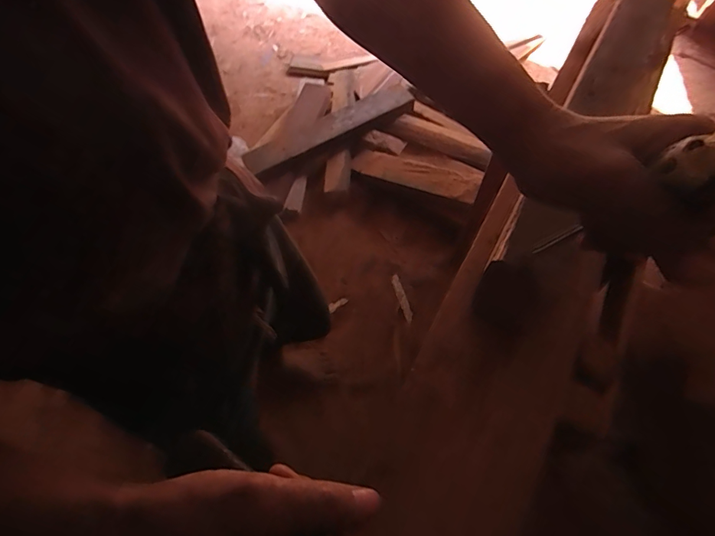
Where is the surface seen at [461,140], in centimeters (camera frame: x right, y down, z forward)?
(35.7, -43.6, 140.5)

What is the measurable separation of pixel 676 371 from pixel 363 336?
87.7 centimetres

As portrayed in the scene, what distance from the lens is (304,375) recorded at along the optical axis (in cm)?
120.4

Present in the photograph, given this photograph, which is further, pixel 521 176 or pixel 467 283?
pixel 467 283

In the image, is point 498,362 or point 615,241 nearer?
point 615,241

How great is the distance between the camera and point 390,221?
54.74 inches

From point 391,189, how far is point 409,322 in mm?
455

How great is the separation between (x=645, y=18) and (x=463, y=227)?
2.476ft

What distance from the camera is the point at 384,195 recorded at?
1.396 m

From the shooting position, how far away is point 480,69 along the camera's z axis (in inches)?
10.41

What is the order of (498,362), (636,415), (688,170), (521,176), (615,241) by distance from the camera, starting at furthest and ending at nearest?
1. (636,415)
2. (498,362)
3. (521,176)
4. (615,241)
5. (688,170)

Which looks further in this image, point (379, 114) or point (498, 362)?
point (379, 114)

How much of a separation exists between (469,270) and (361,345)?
30.88 inches

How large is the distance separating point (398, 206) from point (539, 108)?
1.134m

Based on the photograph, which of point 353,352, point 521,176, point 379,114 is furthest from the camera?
point 379,114

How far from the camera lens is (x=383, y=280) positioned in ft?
4.284

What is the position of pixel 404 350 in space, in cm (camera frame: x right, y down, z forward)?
(13.8, 24.5, 121.1)

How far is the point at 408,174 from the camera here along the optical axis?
53.45 inches

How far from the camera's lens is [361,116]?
1.494 meters

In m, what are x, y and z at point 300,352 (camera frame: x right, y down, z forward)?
(-0.173, 0.256, 1.238)

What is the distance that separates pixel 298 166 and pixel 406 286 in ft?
1.932

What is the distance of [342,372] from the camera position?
121.1 centimetres

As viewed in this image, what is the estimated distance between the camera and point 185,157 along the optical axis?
26.0 centimetres
